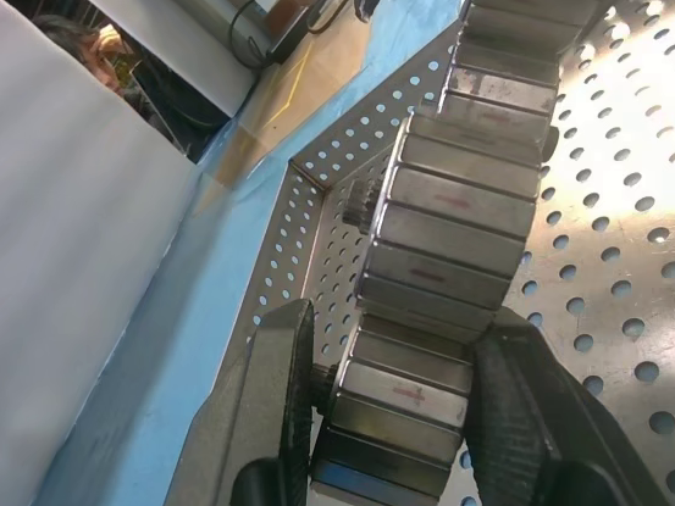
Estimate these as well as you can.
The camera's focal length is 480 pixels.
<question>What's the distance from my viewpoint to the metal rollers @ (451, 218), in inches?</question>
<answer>Close to 2.9 inches.</answer>
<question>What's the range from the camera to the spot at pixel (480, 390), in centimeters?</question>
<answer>I'd estimate 7.6 centimeters.</answer>
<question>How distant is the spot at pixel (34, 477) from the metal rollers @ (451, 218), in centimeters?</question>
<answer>Just about 60.3 centimeters.</answer>
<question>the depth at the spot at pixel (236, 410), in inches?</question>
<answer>It's roughly 2.4 inches from the lens.</answer>
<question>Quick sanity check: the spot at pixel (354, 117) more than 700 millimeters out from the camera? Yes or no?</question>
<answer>no</answer>
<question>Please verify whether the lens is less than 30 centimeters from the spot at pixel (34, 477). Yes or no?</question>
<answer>no</answer>
